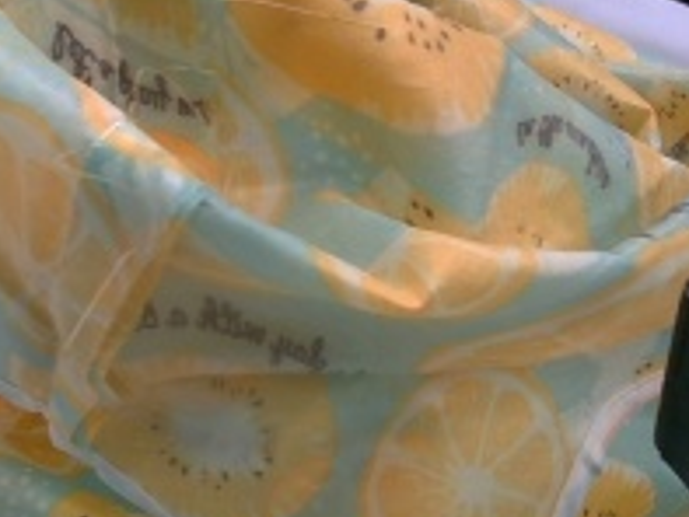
[request] The point at x=138, y=249 is how far from the camera, in millimeters? Answer in JSON.
[reply] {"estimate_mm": 91}
[request] Let me know the depth of the point at x=477, y=113. Give it in millimeters. Answer in JSON.
[reply] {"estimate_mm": 108}
[request] Tell me if the point at x=361, y=351 is nearer to the camera than 200 mm. Answer in JSON.
[reply] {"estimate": true}
